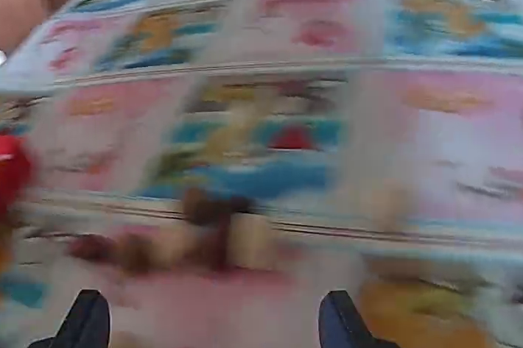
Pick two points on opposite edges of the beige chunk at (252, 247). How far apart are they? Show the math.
Physical span ≈ 2.7 cm
Edges: (252, 214), (252, 269)
Span in pixels = 269 - 214 = 55 px
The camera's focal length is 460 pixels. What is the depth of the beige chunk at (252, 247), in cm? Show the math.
Distance = focal length × physical span / span in pixels = 460 × 2.7 / 55 = 22.6 cm
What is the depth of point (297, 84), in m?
0.316
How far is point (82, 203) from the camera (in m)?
0.300
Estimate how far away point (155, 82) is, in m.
0.378
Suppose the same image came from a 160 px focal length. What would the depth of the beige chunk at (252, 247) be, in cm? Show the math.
Distance = focal length × physical span / span in pixels = 160 × 2.7 / 55 = 7.9 cm
